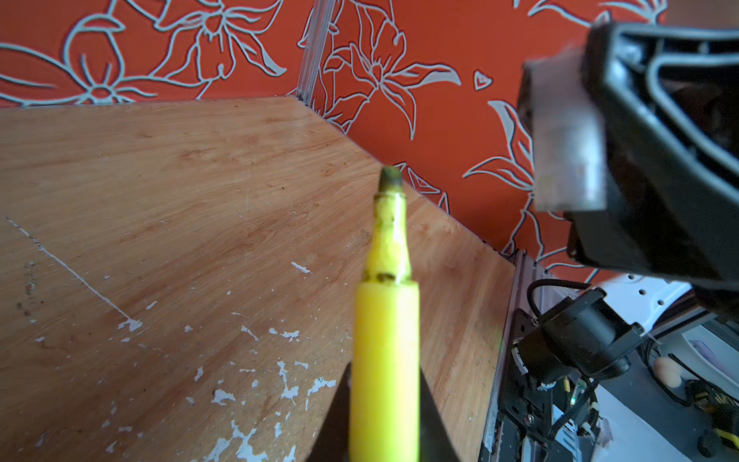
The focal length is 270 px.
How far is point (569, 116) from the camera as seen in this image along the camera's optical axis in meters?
0.063

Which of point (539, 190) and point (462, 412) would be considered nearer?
point (539, 190)

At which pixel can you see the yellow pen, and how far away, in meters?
[386,323], 0.061 meters

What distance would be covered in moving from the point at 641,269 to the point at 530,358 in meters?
0.352

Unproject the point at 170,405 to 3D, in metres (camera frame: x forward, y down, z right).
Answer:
(0.235, 0.135, -0.166)

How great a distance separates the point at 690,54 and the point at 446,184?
25.75 inches

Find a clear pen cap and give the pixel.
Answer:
(564, 136)

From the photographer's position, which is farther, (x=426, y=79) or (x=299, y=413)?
(x=426, y=79)

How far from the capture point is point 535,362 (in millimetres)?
374

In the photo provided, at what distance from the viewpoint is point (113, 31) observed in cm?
42.4

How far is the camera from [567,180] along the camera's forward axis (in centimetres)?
6.5

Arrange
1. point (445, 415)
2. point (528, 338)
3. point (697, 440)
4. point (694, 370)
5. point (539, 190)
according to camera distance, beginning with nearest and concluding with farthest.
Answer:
1. point (539, 190)
2. point (445, 415)
3. point (528, 338)
4. point (697, 440)
5. point (694, 370)

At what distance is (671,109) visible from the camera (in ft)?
0.191

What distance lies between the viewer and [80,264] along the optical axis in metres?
0.279

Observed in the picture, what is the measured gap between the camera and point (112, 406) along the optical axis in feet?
0.731

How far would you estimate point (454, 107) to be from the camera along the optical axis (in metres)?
0.620

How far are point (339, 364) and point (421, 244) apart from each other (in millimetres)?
276

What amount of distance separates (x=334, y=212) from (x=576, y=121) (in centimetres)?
43.6

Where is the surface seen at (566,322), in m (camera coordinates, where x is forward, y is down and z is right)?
(0.321, 0.102, 0.238)
